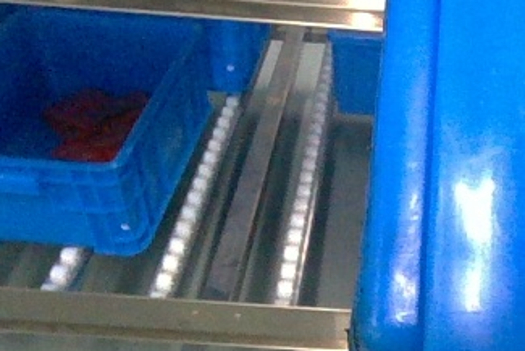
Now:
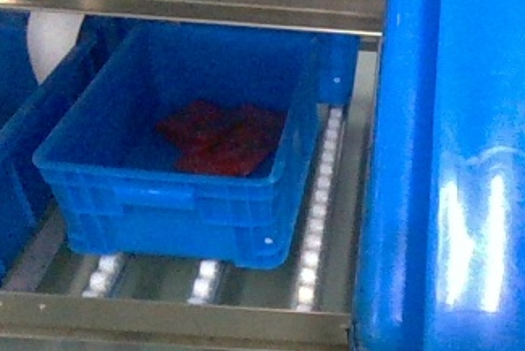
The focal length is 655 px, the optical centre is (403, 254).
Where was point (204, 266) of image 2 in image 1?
[65, 252]
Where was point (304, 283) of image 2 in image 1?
[165, 271]
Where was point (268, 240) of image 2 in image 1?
[125, 226]
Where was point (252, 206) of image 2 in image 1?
[100, 191]
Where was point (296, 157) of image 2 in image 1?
[167, 144]
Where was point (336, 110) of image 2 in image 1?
[233, 98]
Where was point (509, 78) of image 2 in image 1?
moved
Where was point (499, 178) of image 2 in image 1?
moved
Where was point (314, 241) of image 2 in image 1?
[182, 229]
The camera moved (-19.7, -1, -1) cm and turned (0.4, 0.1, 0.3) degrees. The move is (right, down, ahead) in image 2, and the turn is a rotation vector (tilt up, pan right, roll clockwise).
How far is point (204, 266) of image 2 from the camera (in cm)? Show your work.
Same point in image 1: (65, 252)
Lens distortion: small
Corrected for the turn = (65, 252) rotated by (-0.4, -0.1, -0.3) degrees = (64, 258)
Parallax in x = 64 - 204 = -140 px
Pixels from centre = 64 - 403 = -339 px
Depth = (focal length × move right - pixels from centre × move ahead) / parallax = (655 × (-19.7) - (-339) × (-1)) / (-140) = (-12903.5 - 339) / (-140) = -13242.5 / (-140) = 94.6 cm
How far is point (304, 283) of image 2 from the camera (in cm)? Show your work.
Same point in image 1: (165, 271)
Lens distortion: small
Corrected for the turn = (165, 271) rotated by (-0.4, -0.1, -0.3) degrees = (164, 277)
Parallax in x = 164 - 304 = -140 px
Pixels from centre = 164 - 403 = -239 px
Depth = (focal length × move right - pixels from centre × move ahead) / parallax = (655 × (-19.7) - (-239) × (-1)) / (-140) = (-12903.5 - 239) / (-140) = -13142.5 / (-140) = 93.9 cm
